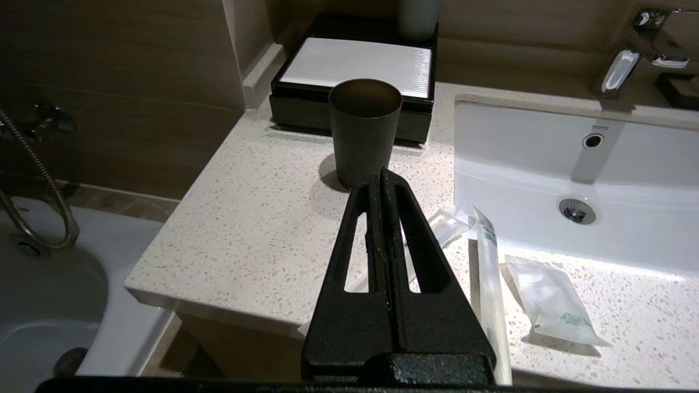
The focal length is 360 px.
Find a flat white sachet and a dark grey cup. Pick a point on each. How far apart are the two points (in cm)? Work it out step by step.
Flat white sachet: pixel (552, 301), depth ≈ 30.3 cm
Dark grey cup: pixel (365, 131), depth ≈ 35.0 cm
Gap in the image plane ≈ 22.2 cm
Depth gap = 35.0 - 30.3 = 4.7 cm
Distance = sqrt(gap in the image plane^2 + depth gap^2) = sqrt(22.2^2 + 4.7^2) = 22.7 cm
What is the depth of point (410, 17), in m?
0.533
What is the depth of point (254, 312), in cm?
32.1
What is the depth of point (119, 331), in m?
0.535
